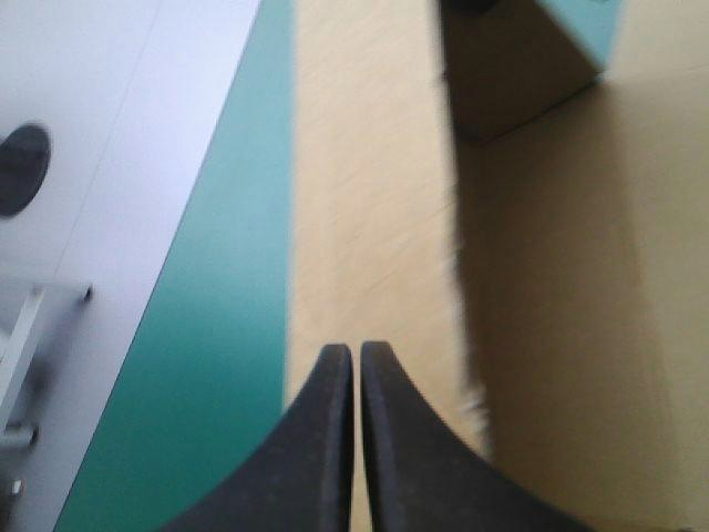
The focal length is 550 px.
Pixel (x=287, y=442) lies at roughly 7.9 cm from the camera.
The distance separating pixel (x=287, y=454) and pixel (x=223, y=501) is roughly 1.2 cm.
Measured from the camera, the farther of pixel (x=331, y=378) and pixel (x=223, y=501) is pixel (x=331, y=378).
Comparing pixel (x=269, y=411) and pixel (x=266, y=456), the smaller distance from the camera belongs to pixel (x=266, y=456).
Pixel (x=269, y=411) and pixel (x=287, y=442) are 41.0 cm apart.
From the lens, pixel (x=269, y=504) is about 6.4 cm away.
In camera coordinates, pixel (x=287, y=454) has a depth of 7.6 cm.
